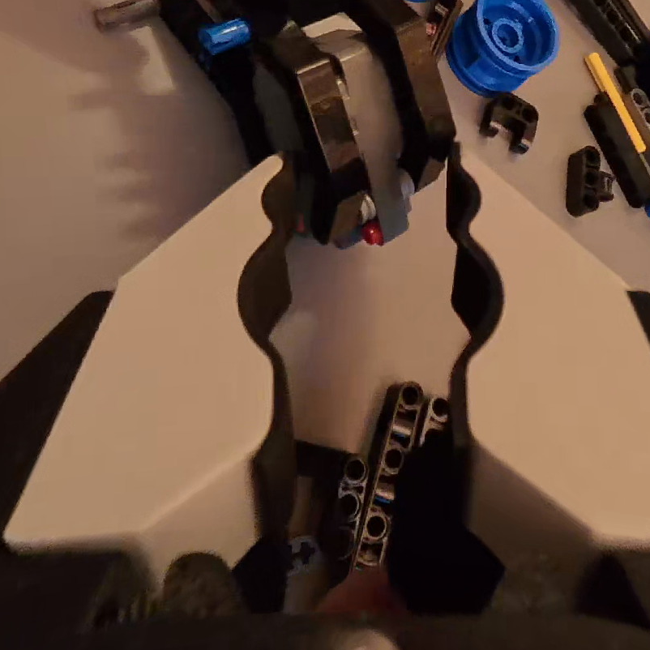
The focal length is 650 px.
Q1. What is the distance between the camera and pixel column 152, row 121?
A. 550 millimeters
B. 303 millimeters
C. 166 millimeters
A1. C

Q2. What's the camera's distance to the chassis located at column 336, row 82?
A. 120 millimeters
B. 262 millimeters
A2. A

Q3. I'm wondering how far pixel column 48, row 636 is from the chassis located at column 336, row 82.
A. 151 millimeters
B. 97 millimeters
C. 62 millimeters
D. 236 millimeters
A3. B

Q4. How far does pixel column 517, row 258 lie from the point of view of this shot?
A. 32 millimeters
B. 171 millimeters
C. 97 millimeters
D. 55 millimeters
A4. C

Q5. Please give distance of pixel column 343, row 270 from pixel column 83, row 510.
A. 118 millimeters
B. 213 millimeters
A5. A

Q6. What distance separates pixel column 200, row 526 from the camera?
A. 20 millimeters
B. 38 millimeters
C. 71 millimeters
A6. C

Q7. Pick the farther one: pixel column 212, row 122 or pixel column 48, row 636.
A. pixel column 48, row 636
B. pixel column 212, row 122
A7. B

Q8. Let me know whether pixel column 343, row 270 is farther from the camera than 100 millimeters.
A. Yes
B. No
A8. A

